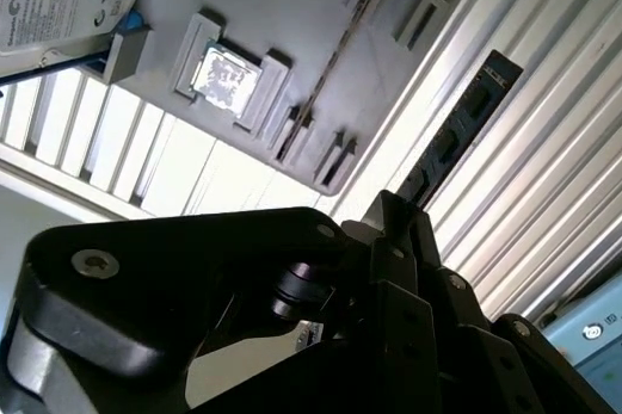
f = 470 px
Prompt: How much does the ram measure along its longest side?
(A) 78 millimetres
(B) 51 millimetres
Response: B

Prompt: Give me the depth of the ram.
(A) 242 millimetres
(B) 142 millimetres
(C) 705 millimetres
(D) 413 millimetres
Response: B

